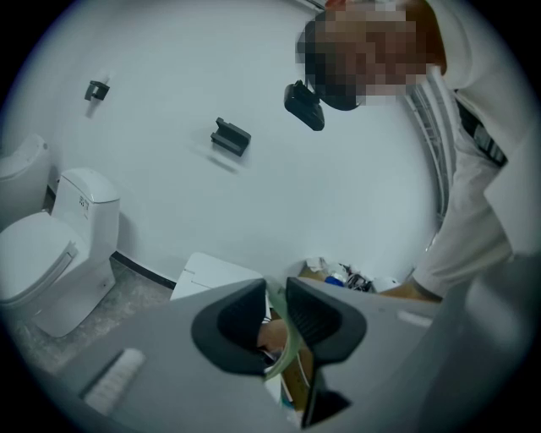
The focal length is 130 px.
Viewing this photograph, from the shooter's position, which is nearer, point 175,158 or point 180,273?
point 175,158

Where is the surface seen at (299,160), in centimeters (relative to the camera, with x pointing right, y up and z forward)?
(14.6, 31.0, 66.2)

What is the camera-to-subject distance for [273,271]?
873 millimetres

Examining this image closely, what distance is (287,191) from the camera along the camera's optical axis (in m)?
0.707

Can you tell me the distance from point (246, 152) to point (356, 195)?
77.3 cm

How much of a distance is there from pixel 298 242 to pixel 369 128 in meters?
0.973

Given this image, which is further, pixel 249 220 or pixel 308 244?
pixel 308 244

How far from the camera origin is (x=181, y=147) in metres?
0.523

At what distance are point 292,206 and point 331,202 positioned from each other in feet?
0.882

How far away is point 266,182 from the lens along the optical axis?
66.9 cm

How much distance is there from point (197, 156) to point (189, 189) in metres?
0.181

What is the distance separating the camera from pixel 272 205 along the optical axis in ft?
2.342

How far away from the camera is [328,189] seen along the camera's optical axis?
74.9 centimetres

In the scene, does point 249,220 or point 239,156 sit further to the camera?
point 249,220

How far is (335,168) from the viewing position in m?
0.715

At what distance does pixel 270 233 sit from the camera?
769 mm

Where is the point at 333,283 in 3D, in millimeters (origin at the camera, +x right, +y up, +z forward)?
(362, -406, 673)

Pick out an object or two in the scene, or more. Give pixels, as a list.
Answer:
- thin green handle [286,355]
